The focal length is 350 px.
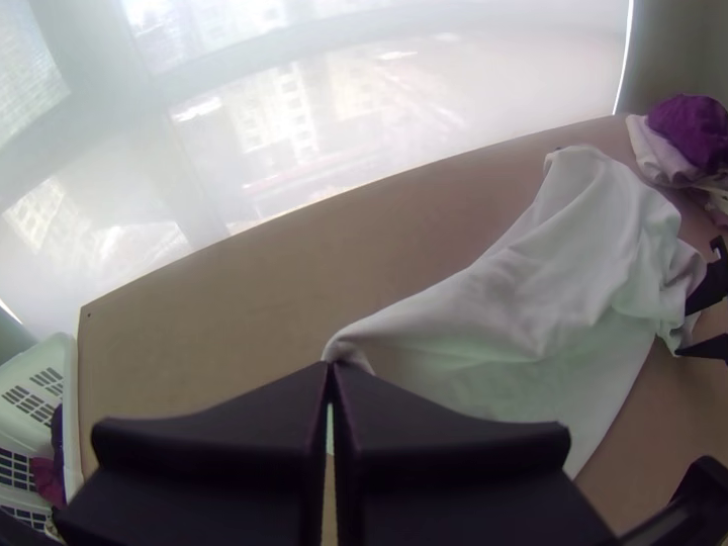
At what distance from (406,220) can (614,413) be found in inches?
13.02

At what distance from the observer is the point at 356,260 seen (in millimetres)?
406

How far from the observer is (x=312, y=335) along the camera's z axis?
0.350 meters

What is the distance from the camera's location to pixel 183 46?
403 mm

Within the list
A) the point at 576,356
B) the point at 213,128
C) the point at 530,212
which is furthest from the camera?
the point at 213,128

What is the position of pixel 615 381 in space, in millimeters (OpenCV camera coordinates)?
(260, 107, 275)

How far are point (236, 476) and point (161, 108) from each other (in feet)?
1.988

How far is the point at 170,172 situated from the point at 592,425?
2.356 ft

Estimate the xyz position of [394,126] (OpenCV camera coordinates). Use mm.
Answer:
(69, -305, 685)

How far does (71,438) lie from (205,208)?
0.495 m

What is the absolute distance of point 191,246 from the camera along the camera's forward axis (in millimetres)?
682

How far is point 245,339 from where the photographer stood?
354mm

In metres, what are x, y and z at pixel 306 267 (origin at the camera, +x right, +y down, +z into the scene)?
(-0.067, -0.007, 0.407)

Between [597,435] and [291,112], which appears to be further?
[291,112]

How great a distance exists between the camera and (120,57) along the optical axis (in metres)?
0.361

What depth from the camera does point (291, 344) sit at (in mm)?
346

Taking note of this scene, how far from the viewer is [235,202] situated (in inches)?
25.88

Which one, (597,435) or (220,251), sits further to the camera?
(220,251)

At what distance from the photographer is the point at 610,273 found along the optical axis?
0.305 meters

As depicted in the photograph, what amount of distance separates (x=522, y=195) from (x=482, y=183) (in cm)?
6.0

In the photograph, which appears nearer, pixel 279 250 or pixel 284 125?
pixel 279 250

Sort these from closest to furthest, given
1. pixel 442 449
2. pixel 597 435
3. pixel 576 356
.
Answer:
pixel 442 449
pixel 597 435
pixel 576 356

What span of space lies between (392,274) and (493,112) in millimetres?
605
